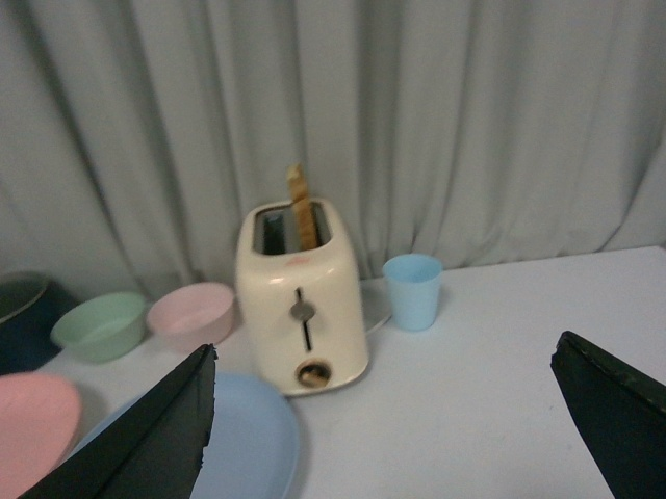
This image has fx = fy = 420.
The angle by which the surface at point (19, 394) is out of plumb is 53 degrees.
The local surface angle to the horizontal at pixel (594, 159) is 86 degrees.
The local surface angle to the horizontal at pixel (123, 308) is 64 degrees.
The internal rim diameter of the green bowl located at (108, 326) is 4.1 inches.
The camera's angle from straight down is 62 degrees.
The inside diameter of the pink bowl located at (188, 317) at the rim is 4.1 inches.
